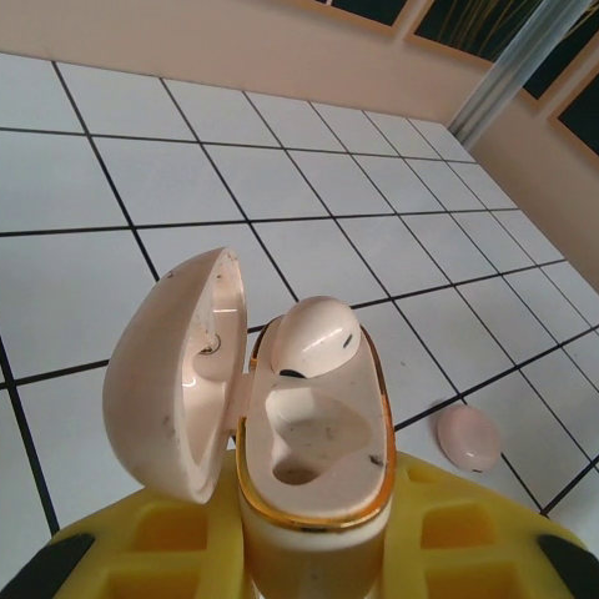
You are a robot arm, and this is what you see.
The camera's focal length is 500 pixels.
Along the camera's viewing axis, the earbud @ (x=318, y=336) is 8.5 centimeters out.
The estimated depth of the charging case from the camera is 7.6 centimeters.
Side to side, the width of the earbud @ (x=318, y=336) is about 1.5 centimeters.
